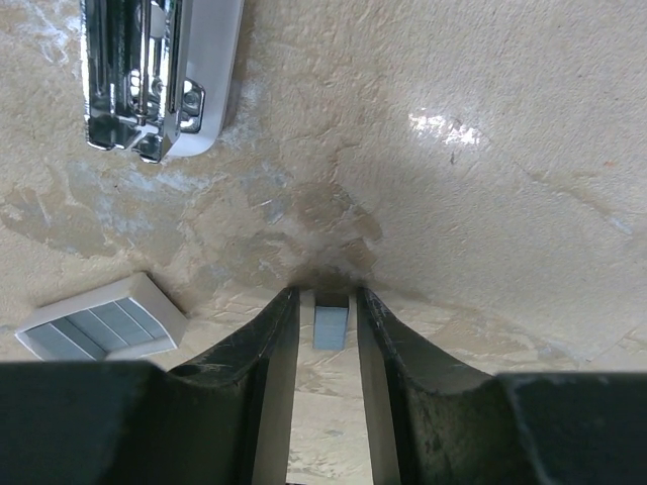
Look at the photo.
The spot at pixel 516,137 lies at roughly eleven centimetres from the camera.
By my estimate, the spot at pixel 76,201 is thirteen centimetres from the camera.
As for the spot at pixel 172,246 and the spot at pixel 41,370, the farther away is the spot at pixel 172,246.
